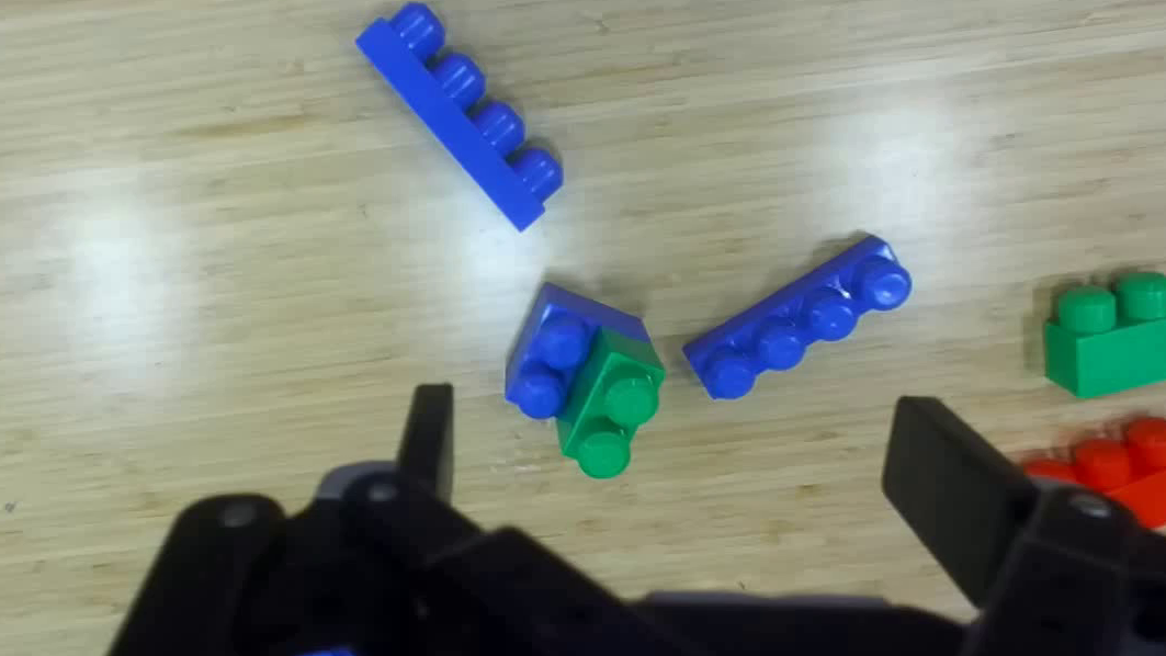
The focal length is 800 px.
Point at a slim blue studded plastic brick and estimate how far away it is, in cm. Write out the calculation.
Pixel: (437, 85)
Opposite edges: (388, 21), (543, 205)
Span in pixels = sqrt((543 - 388)^2 + (205 - 21)^2) = 241 px
True span: about 12.0 cm
Depth = focal length * true span / span in pixels = 800 * 12.0 / 241 = 39.8 cm
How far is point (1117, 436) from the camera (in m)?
0.521
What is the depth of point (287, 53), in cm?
42.7
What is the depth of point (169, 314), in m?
0.477
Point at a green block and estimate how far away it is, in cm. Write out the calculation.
Pixel: (1119, 335)
Opposite edges: (1106, 290), (1130, 388)
Span in pixels = sqrt((1130 - 1106)^2 + (388 - 290)^2) = 101 px
True span: about 6.2 cm
Depth = focal length * true span / span in pixels = 800 * 6.2 / 101 = 49.1 cm
